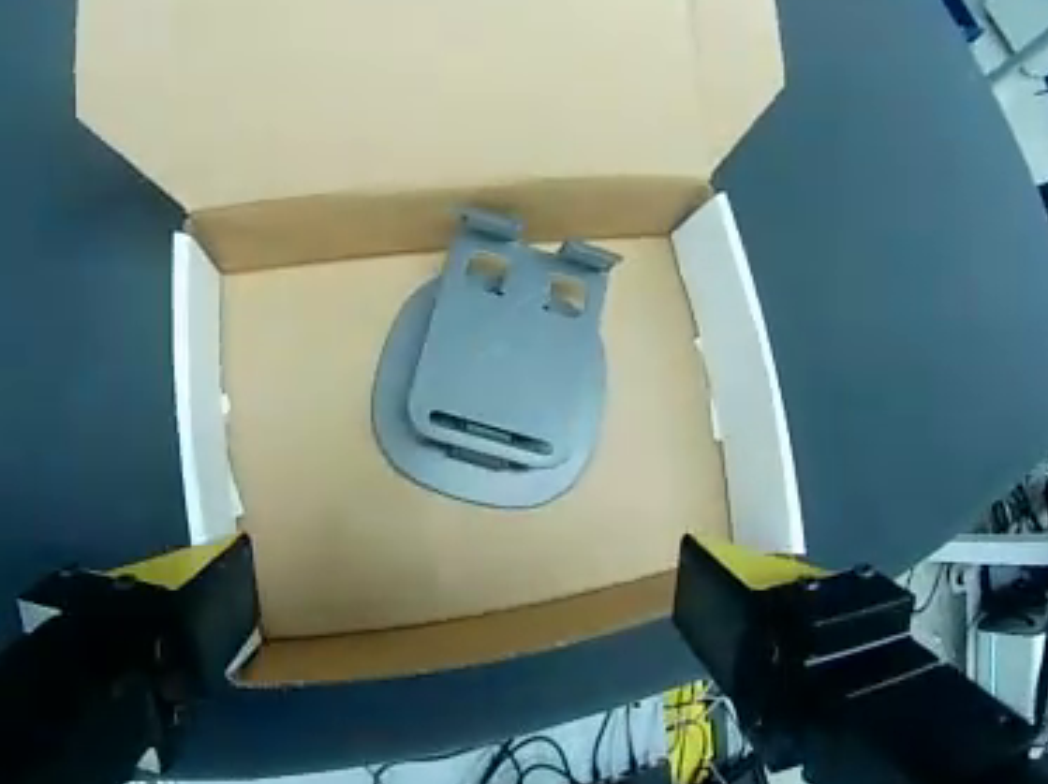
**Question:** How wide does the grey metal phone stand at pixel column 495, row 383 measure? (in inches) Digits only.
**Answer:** 3.2

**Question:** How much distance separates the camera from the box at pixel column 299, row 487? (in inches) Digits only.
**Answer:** 8.0

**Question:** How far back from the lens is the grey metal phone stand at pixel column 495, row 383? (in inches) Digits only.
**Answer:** 8.1

